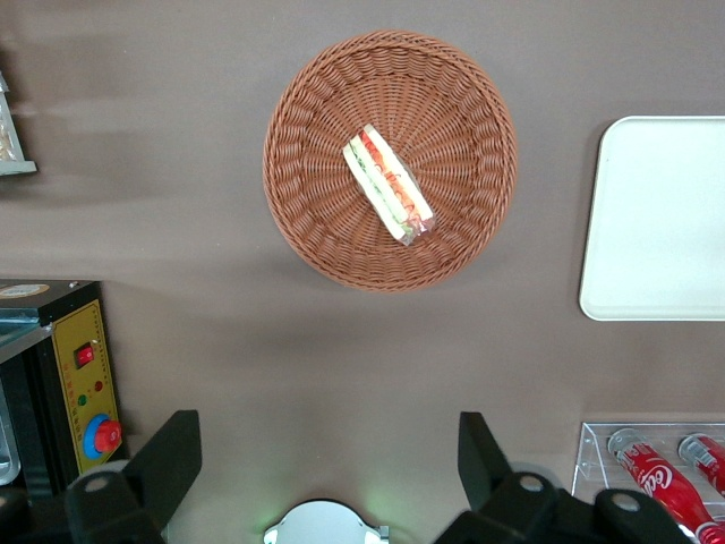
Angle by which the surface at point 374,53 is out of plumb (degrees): 25°
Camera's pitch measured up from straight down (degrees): 15°
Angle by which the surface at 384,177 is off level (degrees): 41°
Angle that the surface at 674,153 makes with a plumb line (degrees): 90°
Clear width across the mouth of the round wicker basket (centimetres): 27.4cm
